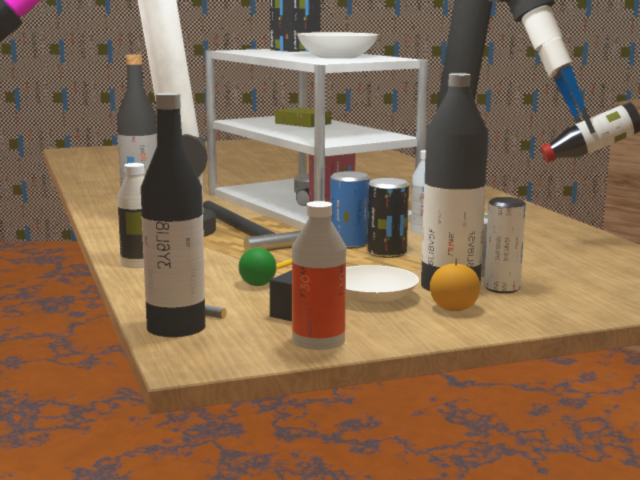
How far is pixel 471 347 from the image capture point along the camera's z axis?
1160 mm

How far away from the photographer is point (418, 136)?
1743 millimetres

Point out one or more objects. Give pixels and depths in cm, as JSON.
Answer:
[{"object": "box", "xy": [299, 117], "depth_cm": 188.7}, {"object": "hammer", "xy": [253, 230], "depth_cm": 163.5}]

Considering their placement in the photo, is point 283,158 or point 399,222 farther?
point 283,158

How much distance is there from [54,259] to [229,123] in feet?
8.245

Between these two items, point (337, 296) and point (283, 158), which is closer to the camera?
point (337, 296)

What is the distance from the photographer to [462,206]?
1324 mm

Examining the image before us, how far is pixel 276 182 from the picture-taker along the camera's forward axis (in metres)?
2.064

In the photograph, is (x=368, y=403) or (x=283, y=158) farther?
(x=368, y=403)

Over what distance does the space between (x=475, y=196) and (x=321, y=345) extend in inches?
13.43

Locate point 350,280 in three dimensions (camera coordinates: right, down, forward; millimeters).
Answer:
(45, 59, 1379)

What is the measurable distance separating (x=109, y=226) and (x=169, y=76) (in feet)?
1.045

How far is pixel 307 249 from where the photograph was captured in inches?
44.09

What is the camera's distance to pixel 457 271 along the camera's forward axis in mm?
1264

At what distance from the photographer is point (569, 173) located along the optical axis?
447.5cm

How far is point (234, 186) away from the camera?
6.625 feet

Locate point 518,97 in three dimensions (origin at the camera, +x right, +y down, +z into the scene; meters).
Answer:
(0.924, -0.664, 4.377)

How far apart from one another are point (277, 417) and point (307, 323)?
1.583 metres
